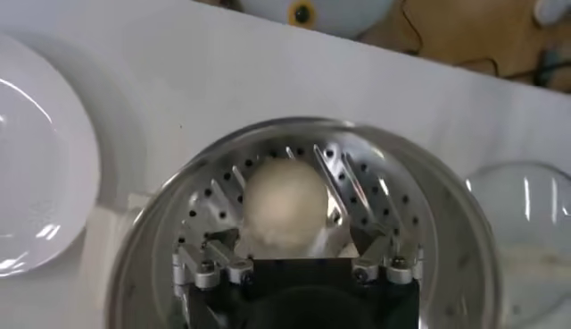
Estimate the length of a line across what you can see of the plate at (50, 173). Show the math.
Physical size ≈ 24.8 cm
Opposite edges: (49, 65), (49, 259)
Size in pixels = 259 - 65 = 194 px
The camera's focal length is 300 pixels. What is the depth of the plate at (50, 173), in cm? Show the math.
Distance = focal length × physical size / size in pixels = 300 × 24.8 / 194 = 38.4 cm
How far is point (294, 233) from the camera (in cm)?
23.5
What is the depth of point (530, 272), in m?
0.405
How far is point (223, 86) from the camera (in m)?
0.393
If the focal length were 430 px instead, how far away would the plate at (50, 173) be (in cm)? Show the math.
Distance = focal length × physical size / size in pixels = 430 × 24.8 / 194 = 55.0 cm
